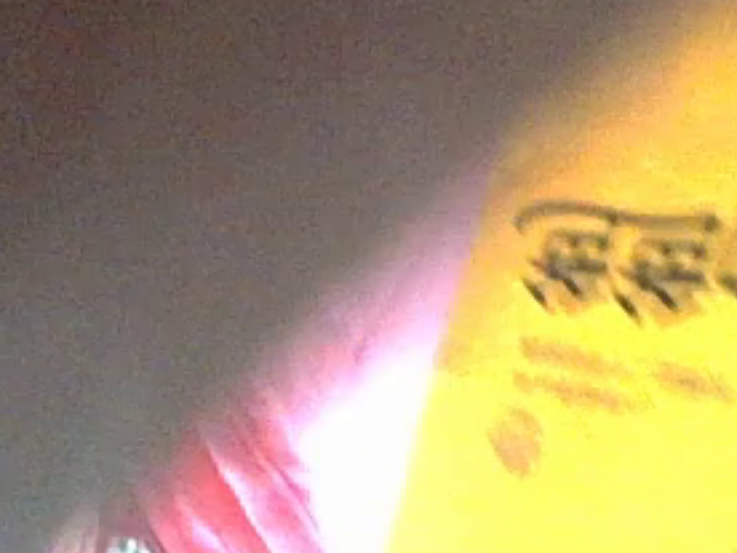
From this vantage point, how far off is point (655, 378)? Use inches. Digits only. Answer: 6.4
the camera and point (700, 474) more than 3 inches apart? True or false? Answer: true
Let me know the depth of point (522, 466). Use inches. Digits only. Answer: 6.9
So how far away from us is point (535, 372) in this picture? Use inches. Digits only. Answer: 6.9
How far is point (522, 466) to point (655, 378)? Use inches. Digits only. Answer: 1.1
